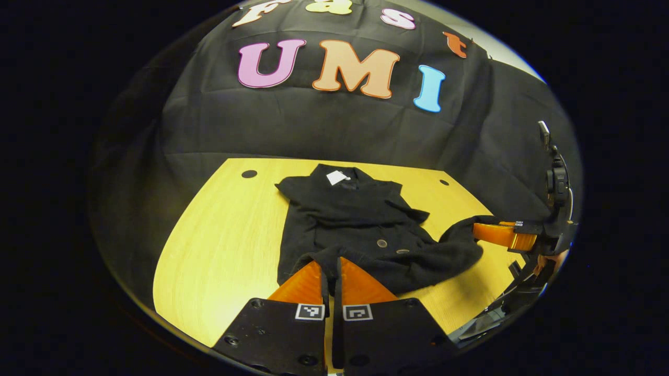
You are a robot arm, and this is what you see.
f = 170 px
Euclidean distance the white tag located at x=336, y=177 to the yellow wooden table located at x=219, y=240:
38.3 cm
the yellow wooden table located at x=219, y=240 depth (from camera):
24.7 cm
depth margin the white tag located at x=336, y=177 over the black buttoned garment located at x=345, y=209:
19.5 cm
deeper of the point at x=430, y=187 and the point at x=441, y=288:
the point at x=430, y=187
d_depth(the point at x=356, y=114, the point at x=250, y=281):
41.8 cm
distance from camera to the point at x=351, y=234:
30.1 cm
deeper object, the point at x=269, y=203 vs the point at x=207, y=267:
the point at x=269, y=203
